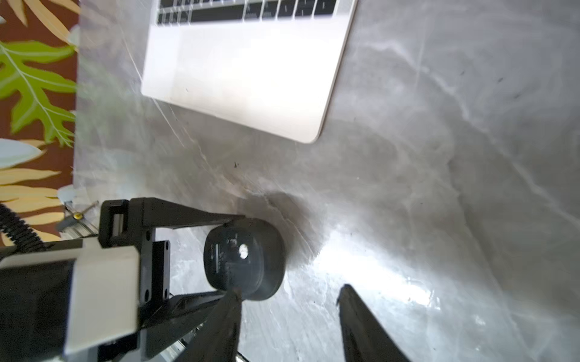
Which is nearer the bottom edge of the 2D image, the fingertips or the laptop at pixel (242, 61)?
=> the fingertips
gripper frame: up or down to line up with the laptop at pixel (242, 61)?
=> up
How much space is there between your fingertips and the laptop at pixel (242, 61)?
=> 20.6 centimetres
